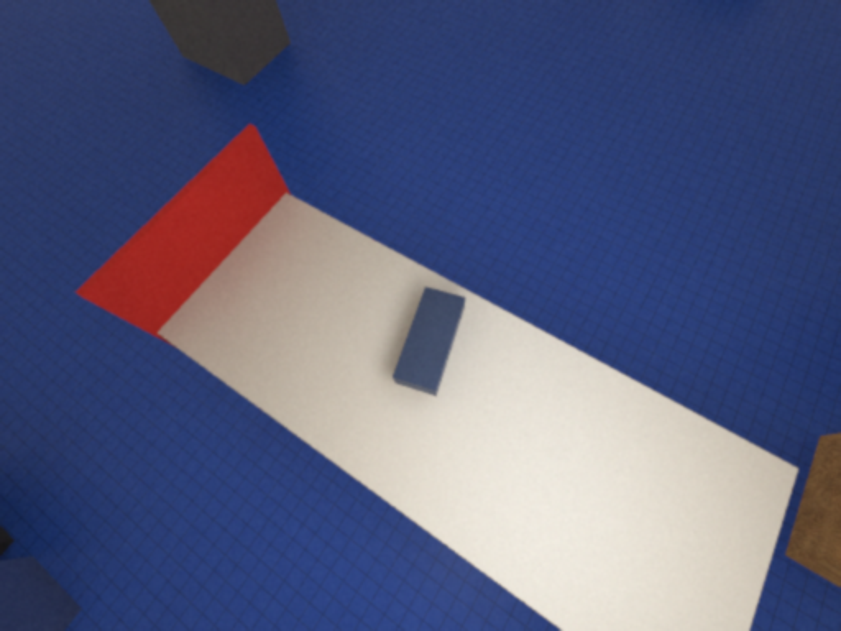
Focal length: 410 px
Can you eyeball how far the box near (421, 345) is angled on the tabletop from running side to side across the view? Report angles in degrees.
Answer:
72°
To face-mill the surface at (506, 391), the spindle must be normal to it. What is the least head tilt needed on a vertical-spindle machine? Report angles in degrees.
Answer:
0°
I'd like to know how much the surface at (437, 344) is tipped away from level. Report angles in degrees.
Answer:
0°
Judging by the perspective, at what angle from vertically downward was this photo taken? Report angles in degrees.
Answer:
23°
